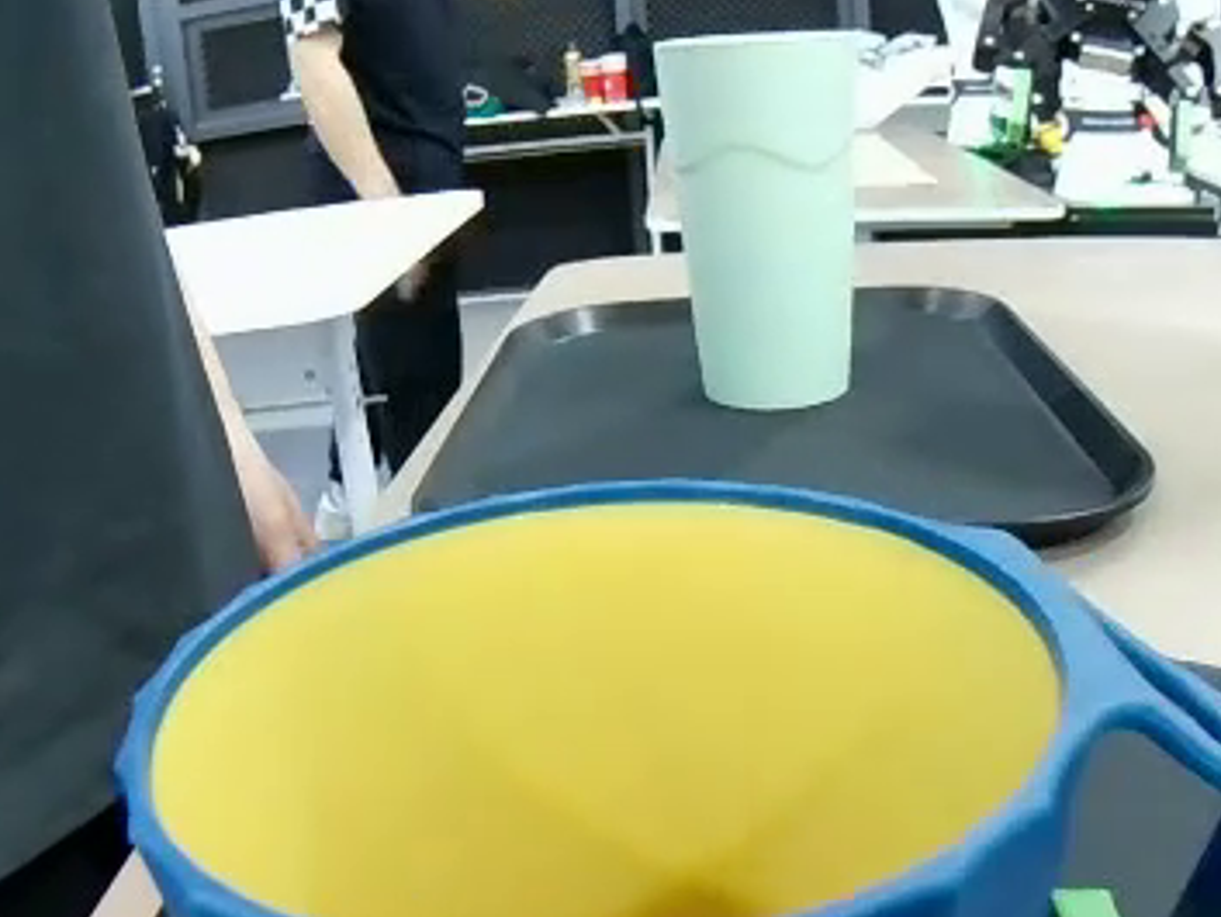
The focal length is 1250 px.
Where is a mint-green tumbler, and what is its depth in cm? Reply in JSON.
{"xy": [762, 109], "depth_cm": 47.4}
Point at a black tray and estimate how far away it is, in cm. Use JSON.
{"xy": [970, 427], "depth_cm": 49.1}
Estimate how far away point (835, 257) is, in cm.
51.5
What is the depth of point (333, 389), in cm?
116.2
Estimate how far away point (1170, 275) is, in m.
0.75
